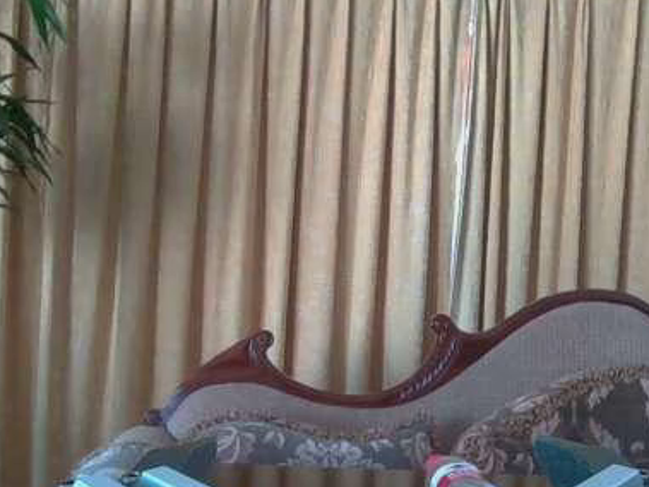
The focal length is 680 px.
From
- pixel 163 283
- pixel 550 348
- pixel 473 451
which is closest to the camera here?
pixel 473 451

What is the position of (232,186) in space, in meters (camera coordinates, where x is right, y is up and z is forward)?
(-0.357, 0.219, 2.651)

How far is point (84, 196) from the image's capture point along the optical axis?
2622 mm

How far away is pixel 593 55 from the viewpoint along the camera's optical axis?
9.111 feet

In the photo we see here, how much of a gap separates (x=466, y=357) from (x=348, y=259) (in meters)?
0.71

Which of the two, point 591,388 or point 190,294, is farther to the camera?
point 190,294

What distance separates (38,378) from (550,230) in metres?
2.09

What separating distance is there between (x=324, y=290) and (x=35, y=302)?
1.10m

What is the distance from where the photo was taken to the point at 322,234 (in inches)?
103.96

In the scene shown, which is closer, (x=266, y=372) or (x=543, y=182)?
(x=266, y=372)

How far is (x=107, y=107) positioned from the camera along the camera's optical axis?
2.64m

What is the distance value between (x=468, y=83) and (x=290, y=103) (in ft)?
2.33

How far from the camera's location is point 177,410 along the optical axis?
6.587 feet

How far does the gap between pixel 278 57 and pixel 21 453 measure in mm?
1820

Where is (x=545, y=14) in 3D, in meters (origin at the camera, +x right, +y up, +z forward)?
(0.896, 0.923, 2.771)

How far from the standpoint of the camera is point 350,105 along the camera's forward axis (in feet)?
8.84

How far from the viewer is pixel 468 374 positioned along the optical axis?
2089mm

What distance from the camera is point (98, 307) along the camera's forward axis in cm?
261.7

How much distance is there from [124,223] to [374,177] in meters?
0.98

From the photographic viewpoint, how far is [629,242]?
2739 millimetres

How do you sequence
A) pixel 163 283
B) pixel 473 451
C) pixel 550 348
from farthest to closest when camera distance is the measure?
pixel 163 283 > pixel 550 348 > pixel 473 451

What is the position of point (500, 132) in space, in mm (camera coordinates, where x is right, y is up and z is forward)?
(709, 440, 2725)
